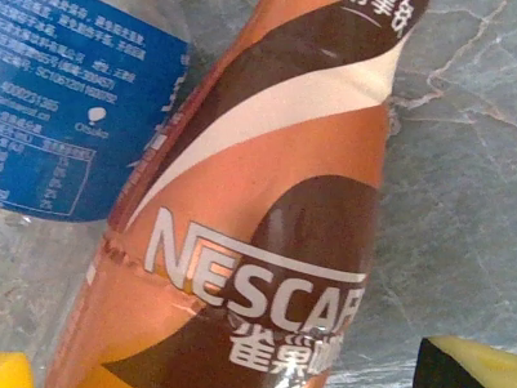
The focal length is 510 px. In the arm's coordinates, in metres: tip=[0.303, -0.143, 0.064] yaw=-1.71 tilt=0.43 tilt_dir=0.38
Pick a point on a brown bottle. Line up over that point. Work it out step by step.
Brown bottle: pixel (261, 253)
Going straight down, the gripper lands at: (221, 364)
Error right in the picture ≈ 0.008 m
Error up in the picture ≈ 0.021 m
Picture right, in the arm's axes = (cos(yaw), sin(yaw)) = (cos(-1.71), sin(-1.71)) = (-0.139, -0.990)
Picture up, in the arm's axes = (-sin(yaw), cos(yaw)) = (0.990, -0.139)
Move = error right × picture right + error up × picture up = 0.008 × (-0.139, -0.990) + 0.021 × (0.990, -0.139) = (0.020, -0.011) m
Goal = tip + move = (0.303, -0.143) + (0.020, -0.011) = (0.323, -0.154) m
Distance to move = √(0.020² + (-0.011)²) = 0.023 m
Already lined up (within 0.02 m)? 0.023 ≥ 0.02, so no
